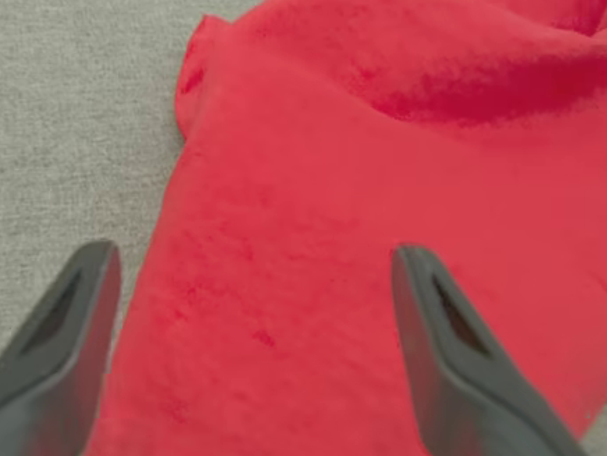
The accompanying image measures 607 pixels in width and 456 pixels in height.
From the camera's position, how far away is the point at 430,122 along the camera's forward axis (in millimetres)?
223

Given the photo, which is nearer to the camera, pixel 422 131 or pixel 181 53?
pixel 422 131

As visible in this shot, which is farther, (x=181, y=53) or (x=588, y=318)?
(x=181, y=53)

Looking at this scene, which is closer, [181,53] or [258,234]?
[258,234]

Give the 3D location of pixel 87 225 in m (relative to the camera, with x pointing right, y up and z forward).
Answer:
(-0.059, 0.001, 0.181)

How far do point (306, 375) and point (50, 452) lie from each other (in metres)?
0.081

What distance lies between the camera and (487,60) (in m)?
0.225

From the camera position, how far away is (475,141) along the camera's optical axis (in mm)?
223

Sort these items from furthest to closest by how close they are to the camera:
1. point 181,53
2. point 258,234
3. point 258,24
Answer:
1. point 181,53
2. point 258,24
3. point 258,234

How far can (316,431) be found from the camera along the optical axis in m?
0.142

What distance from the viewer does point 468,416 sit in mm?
80

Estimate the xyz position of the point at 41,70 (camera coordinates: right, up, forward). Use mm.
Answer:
(-91, 55, 228)

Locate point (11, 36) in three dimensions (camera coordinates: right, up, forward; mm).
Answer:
(-108, 71, 242)

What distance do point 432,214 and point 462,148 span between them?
3.7cm

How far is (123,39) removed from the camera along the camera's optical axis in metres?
0.250

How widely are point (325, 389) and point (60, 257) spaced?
3.05 inches

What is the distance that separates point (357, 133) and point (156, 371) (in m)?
0.094

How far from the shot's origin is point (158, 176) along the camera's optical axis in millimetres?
200

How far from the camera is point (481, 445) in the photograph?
0.077 meters

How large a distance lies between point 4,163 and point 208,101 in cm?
6.5

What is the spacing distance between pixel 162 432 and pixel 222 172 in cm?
6.7

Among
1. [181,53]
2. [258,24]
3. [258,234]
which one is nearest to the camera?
[258,234]

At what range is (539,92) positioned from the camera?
23.7 centimetres
